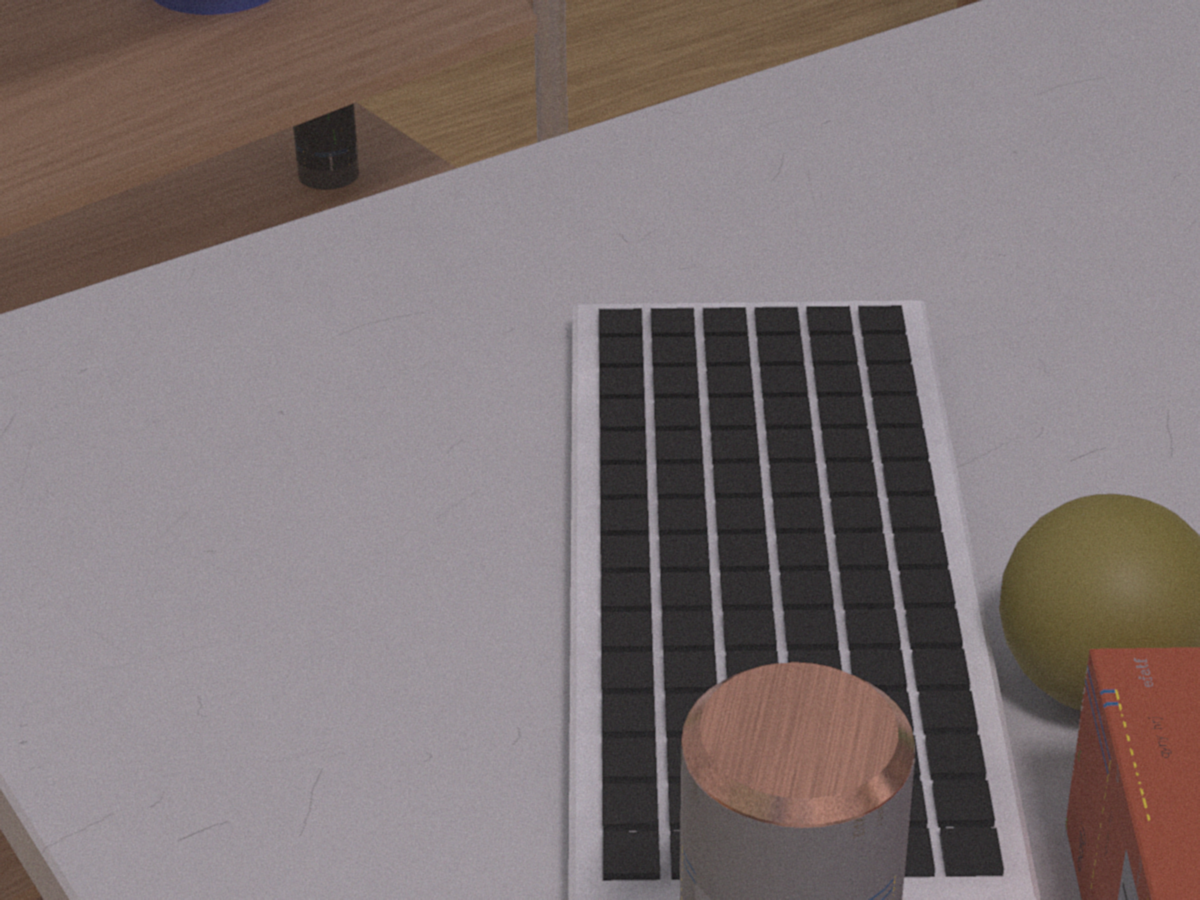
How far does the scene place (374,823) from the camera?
0.739m

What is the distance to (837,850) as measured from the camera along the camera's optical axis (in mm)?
562

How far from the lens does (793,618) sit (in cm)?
78.5

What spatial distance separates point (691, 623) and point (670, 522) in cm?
5.1

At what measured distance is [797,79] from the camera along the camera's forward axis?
109.8 cm

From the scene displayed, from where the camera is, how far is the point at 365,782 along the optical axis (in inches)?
29.64

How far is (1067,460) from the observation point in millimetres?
876

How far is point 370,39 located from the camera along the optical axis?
62.17 inches

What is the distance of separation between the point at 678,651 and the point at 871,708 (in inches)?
7.90

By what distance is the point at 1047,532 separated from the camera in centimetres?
75.0

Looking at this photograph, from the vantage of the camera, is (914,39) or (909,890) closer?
(909,890)

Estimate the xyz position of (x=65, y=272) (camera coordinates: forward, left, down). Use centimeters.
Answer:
(167.2, 35.3, -11.7)

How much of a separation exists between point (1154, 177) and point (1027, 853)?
40.5cm

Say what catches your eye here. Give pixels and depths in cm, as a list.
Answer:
- keyboard (769, 554): 81.5 cm

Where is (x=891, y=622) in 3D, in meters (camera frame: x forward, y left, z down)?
(0.783, -0.090, 0.053)

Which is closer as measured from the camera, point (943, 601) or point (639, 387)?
point (943, 601)

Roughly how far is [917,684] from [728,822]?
0.681ft

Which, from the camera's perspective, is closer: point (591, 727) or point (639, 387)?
point (591, 727)
